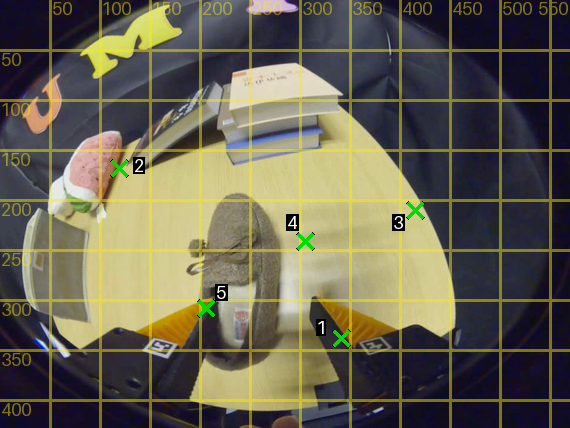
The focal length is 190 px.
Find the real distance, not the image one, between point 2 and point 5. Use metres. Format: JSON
{"value_m": 0.563}
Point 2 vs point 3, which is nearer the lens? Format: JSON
{"value": "point 3"}
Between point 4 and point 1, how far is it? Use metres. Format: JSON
{"value_m": 0.172}
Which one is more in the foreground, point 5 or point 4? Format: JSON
{"value": "point 5"}
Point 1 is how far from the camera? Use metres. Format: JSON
{"value_m": 0.079}
